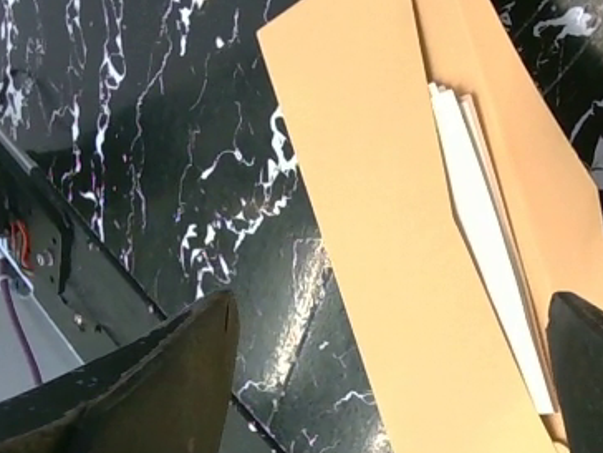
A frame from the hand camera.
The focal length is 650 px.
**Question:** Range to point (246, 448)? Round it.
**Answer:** 42 cm

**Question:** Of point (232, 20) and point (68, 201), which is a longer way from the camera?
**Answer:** Point (68, 201)

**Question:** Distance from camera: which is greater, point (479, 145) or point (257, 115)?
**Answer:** Point (257, 115)

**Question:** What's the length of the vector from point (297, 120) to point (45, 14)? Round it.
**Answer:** 26 cm

